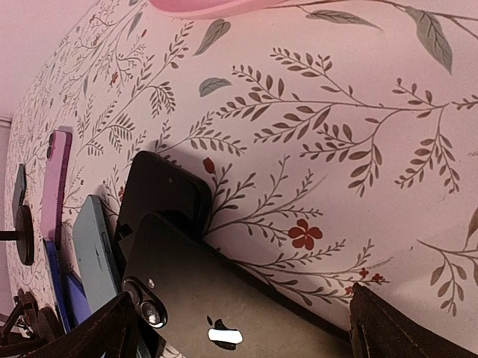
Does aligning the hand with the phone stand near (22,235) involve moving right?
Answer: No
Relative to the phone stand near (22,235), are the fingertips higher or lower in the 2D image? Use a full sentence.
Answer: In the 2D image, the fingertips appear lower than the phone stand near (22,235).
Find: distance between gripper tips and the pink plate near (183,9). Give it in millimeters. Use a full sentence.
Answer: Distance from the claw tips to the pink plate near (183,9) is estimated at 172 millimeters.
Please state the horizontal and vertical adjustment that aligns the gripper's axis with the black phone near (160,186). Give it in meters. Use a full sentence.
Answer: Aligning the claw with the black phone near (160,186) in the gripper's frame takes 0.048 meters to the left and 0.020 meters up.
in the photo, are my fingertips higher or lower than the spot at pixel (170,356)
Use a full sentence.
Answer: In the photo, the fingertips appear higher than the spot at pixel (170,356).
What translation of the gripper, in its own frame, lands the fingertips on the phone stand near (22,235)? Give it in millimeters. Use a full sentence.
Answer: In the gripper frame, the offset from the fingertips to the phone stand near (22,235) is 381 millimeters to the left, 142 millimeters down and 190 millimeters forward.
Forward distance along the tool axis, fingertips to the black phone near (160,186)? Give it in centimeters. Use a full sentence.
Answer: In the gripper's forward direction, the gap from the tips to the black phone near (160,186) measures 6.7 centimeters.
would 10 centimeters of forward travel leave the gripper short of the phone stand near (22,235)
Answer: Yes
